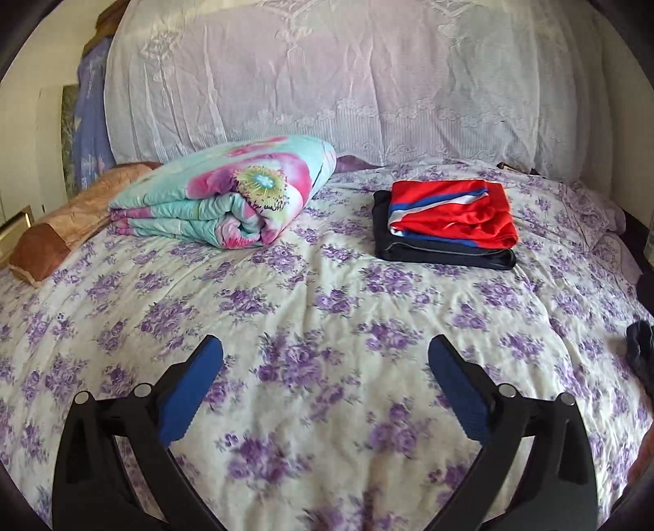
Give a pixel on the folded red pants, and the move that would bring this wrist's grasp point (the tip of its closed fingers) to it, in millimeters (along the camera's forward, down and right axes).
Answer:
(452, 217), offset (218, -115, 197)

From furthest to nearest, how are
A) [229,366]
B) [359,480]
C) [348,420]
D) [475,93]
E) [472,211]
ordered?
1. [475,93]
2. [472,211]
3. [229,366]
4. [348,420]
5. [359,480]

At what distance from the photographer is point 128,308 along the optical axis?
24.1cm

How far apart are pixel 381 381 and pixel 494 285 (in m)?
0.227

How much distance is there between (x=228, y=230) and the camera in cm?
33.7

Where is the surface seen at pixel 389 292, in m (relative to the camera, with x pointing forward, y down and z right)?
(0.296, 0.028, 0.078)

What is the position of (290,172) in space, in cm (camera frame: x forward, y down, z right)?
(40.3, -16.3, -5.8)

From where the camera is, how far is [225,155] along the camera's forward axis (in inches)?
18.58

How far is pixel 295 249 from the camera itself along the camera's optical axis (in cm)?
35.9

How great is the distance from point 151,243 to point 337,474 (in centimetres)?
43.2

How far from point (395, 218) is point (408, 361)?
0.750 ft

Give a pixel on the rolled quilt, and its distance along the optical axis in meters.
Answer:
[229,200], 0.330 meters

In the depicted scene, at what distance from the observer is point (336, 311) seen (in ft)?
0.877

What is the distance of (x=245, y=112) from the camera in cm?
60.5

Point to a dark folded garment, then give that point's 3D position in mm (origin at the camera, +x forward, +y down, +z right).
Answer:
[442,251], at (343, -25, 173)

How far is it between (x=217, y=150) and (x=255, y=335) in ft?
1.685

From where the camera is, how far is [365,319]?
10.13 inches

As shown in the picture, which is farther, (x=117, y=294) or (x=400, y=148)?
(x=400, y=148)

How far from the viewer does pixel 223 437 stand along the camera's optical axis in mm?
142

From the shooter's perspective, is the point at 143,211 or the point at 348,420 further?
the point at 143,211
